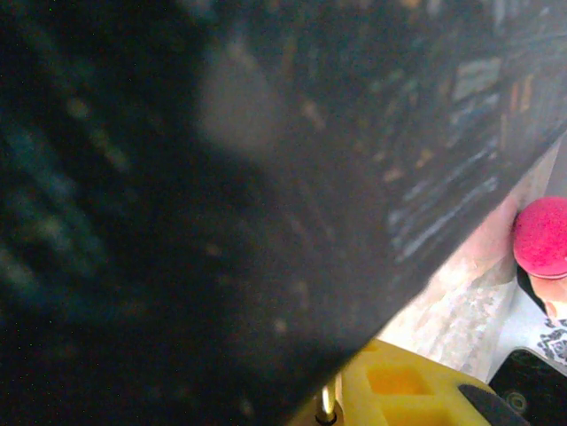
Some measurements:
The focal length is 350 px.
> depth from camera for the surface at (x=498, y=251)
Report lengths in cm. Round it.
About 38 centimetres.
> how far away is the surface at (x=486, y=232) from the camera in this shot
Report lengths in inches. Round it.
About 13 inches.
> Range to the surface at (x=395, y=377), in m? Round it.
About 0.07 metres.
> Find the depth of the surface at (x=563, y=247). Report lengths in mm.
About 353 millimetres.
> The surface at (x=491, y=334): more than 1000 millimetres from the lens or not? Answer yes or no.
No.
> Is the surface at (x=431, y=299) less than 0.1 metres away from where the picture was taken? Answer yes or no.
No.
